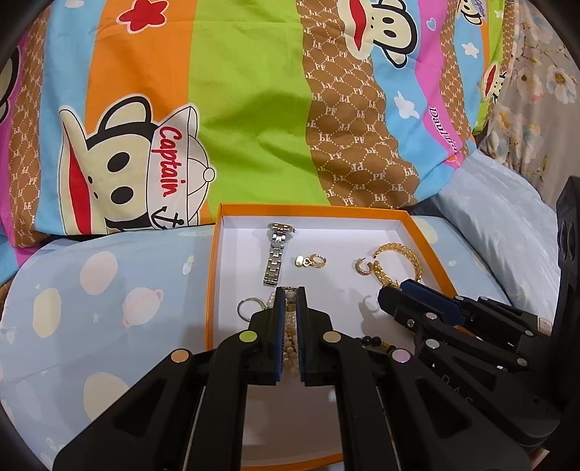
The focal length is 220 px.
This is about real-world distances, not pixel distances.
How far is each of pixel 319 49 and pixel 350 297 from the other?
32.1 cm

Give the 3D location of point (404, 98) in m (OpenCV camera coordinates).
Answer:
(0.206, -0.246, 0.310)

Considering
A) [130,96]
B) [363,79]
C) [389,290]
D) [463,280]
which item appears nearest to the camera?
[389,290]

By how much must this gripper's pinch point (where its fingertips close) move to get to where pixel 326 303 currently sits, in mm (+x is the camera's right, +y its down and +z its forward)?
(30, 20, 43)

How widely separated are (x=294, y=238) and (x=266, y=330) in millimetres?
136

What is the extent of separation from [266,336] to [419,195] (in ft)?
1.002

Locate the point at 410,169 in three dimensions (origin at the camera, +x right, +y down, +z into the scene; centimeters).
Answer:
(16.6, -9.0, 26.7)

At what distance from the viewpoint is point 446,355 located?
0.065 metres

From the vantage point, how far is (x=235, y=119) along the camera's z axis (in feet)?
0.750

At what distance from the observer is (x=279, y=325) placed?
8.4 centimetres

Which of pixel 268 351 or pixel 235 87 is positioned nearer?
pixel 268 351

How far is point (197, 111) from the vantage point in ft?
0.681

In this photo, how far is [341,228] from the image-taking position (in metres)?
0.229

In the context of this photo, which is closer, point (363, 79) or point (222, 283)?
point (222, 283)

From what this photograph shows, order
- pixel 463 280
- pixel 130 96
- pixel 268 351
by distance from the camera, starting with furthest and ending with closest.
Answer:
pixel 463 280
pixel 130 96
pixel 268 351

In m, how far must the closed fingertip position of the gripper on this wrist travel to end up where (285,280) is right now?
0.053

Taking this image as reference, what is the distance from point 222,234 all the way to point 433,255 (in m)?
0.208

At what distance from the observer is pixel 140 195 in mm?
200

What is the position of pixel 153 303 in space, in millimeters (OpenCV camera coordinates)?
(-106, 53, 145)

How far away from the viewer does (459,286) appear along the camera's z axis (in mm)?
202

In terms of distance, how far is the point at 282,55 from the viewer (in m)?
0.214

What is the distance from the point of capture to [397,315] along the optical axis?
12.3 cm

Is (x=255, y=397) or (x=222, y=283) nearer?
(x=255, y=397)

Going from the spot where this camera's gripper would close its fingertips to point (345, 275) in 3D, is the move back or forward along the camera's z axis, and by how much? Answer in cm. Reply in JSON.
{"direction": "forward", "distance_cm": 6.5}

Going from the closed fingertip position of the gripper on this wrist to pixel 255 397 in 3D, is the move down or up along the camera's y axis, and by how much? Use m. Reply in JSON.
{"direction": "down", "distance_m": 0.069}

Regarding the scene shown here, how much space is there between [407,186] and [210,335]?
28.9 centimetres

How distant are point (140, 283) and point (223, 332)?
8.3 cm
